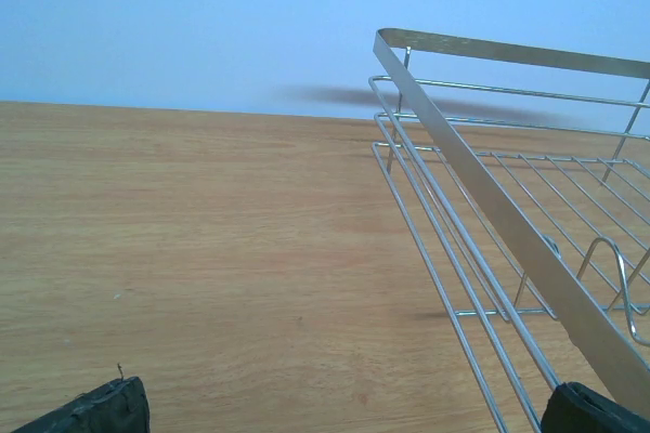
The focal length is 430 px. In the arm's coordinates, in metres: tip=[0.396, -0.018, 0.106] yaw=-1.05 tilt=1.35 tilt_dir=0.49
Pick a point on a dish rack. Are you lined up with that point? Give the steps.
Dish rack: pixel (576, 240)
Where the gripper would land if it went straight down: below the image
Gap right in the image ~ 0.202 m
Gap up in the image ~ 0.228 m
Image right, in the arm's axes = (cos(yaw), sin(yaw)) = (cos(-1.05), sin(-1.05)) = (0.498, -0.867)
Image up, in the arm's axes = (-sin(yaw), cos(yaw)) = (0.867, 0.498)
Move = gap right * image right + gap up * image up = 0.202 * (0.498, -0.867) + 0.228 * (0.867, 0.498) = (0.298, -0.062) m
New position = tip + move = (0.396, -0.018) + (0.298, -0.062) = (0.694, -0.080) m
Distance to move = sqrt(0.298**2 + (-0.062)**2) = 0.304 m
Lined up (within 0.02 m)? 0.304 >= 0.02, so no
